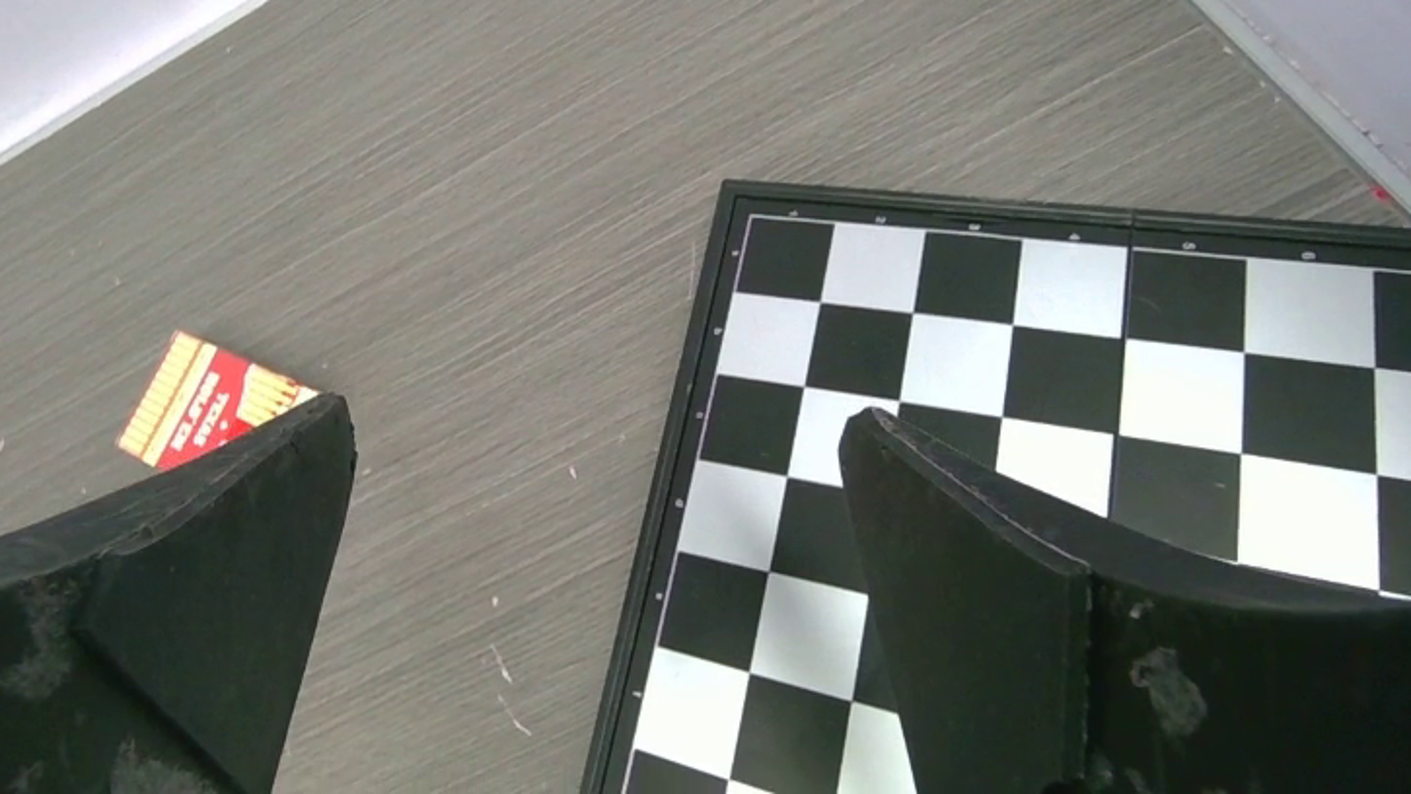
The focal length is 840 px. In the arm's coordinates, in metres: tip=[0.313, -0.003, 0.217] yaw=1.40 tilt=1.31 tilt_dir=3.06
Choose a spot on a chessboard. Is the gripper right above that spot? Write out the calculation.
Chessboard: at (1166, 360)
Where the gripper would land: (771, 563)
Error right in the image ≈ 0.142 m
Error up in the image ≈ 0.061 m
Image right, in the arm's axes = (cos(yaw), sin(yaw)) = (cos(1.40), sin(1.40)) = (0.170, 0.985)
Image up, in the arm's axes = (-sin(yaw), cos(yaw)) = (-0.985, 0.170)
Move = error right × image right + error up × image up = 0.142 × (0.170, 0.985) + 0.061 × (-0.985, 0.170) = (-0.036, 0.150) m
Target = tip + move = (0.313, -0.003) + (-0.036, 0.150) = (0.277, 0.147) m
Length of the move = √((-0.036)² + 0.150²) = 0.154 m
Lined up (within 0.02 m)? 0.154 ≥ 0.02, so no
